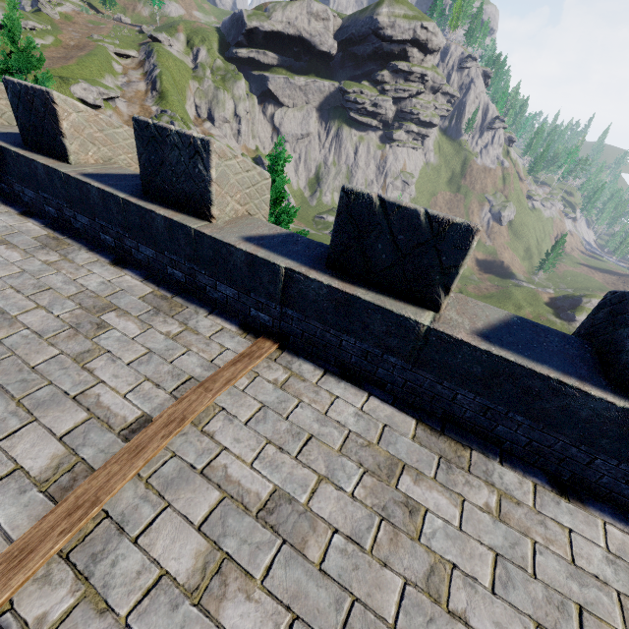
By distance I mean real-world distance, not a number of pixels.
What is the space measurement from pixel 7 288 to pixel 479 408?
578 cm

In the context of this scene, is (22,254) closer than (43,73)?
Yes

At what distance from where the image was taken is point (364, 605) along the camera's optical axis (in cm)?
207

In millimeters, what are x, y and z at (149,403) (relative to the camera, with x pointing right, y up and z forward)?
(-1581, -854, 3020)

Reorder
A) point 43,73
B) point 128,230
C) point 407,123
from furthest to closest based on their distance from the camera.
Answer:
point 407,123, point 43,73, point 128,230

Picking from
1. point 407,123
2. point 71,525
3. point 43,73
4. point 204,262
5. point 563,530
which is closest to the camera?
point 71,525

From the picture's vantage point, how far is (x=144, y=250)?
4.62m

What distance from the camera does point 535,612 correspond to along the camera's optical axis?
2.20 meters

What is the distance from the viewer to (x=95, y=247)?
5172 millimetres

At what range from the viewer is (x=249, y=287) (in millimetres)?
3879

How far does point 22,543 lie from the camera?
6.62 feet

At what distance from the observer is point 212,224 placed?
160 inches

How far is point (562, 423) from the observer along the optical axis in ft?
9.22

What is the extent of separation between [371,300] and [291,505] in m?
1.97

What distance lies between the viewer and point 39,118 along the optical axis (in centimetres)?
488

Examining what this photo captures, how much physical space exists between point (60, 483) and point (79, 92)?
6081cm

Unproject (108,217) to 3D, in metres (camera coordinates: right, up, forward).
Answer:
(-3.07, 1.44, 4.68)

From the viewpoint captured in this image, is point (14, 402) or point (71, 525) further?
point (14, 402)

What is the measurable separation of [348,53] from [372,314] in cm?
9203

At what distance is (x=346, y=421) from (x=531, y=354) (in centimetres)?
185

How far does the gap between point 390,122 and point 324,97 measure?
1717 cm

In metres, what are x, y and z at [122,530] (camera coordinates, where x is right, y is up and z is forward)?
(-1.35, -1.51, 2.21)

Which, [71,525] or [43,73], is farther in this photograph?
[43,73]
